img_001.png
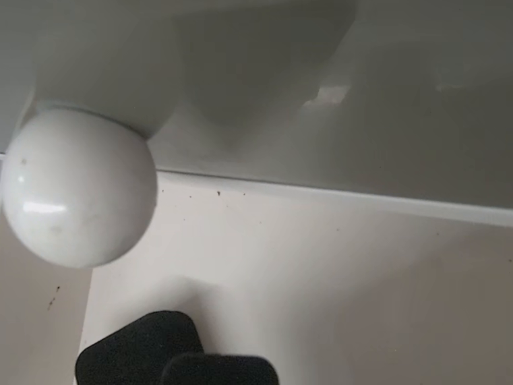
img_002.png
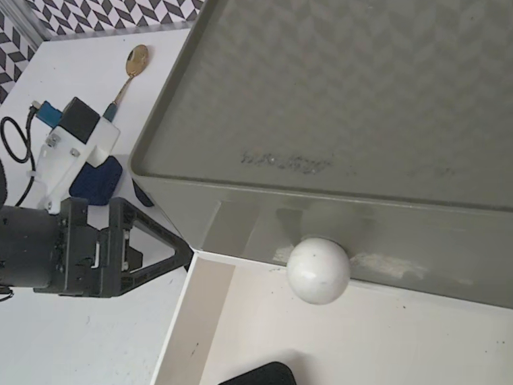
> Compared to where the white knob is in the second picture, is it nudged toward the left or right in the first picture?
left
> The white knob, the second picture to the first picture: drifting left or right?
left
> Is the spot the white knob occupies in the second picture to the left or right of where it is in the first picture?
right
